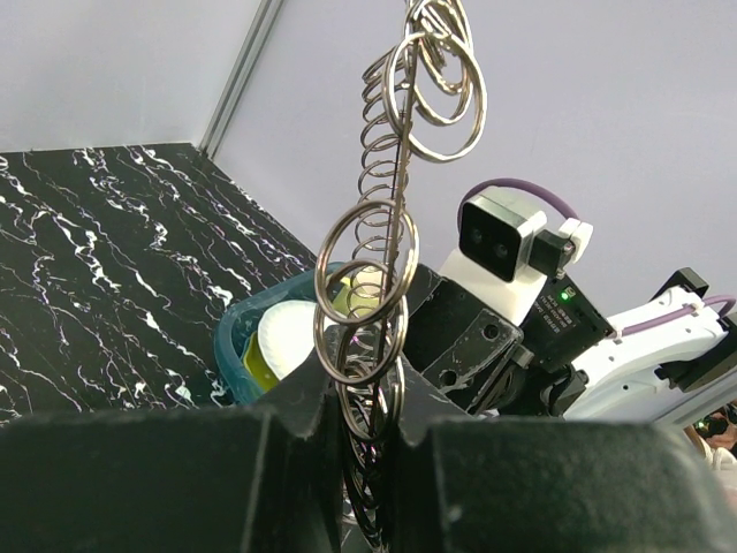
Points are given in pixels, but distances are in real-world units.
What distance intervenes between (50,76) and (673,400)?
109.3 cm

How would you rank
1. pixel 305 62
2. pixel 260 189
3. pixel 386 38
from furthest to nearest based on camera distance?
pixel 260 189
pixel 305 62
pixel 386 38

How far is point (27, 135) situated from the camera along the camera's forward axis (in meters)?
0.652

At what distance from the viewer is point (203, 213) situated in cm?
79.5

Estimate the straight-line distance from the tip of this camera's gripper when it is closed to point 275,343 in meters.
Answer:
0.442

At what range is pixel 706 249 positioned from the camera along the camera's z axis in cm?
69.2

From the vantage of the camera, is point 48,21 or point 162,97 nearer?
point 48,21

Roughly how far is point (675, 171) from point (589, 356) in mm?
463

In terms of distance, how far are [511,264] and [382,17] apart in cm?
68.5

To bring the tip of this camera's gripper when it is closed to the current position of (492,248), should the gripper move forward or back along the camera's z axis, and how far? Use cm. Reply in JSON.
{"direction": "forward", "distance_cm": 10.1}

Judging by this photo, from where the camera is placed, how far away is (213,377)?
568mm

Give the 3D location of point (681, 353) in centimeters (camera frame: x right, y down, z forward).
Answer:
(30.3, 7.1, 43.3)

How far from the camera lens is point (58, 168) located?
67.3 cm

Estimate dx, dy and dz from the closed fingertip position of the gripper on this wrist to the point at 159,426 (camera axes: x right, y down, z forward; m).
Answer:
(-0.015, -0.008, -0.113)

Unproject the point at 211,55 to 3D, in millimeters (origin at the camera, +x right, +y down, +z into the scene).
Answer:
(-293, -415, 821)

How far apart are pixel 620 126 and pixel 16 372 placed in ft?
2.768

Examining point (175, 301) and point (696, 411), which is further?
point (696, 411)

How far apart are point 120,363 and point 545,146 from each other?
0.693m

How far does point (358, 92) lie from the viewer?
823 mm

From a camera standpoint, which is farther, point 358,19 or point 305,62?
point 305,62

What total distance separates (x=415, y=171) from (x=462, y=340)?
64.3 cm

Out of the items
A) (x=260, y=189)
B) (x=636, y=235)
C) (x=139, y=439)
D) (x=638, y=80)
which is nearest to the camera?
(x=139, y=439)

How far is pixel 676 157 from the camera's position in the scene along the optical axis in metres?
0.669

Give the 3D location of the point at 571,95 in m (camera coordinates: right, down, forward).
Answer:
(0.315, -0.290, 0.696)

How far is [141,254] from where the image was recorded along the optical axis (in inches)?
25.46

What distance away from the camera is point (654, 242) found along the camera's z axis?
716mm

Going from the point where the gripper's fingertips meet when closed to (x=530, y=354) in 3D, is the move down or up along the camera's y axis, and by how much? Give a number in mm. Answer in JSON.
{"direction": "down", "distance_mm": 20}
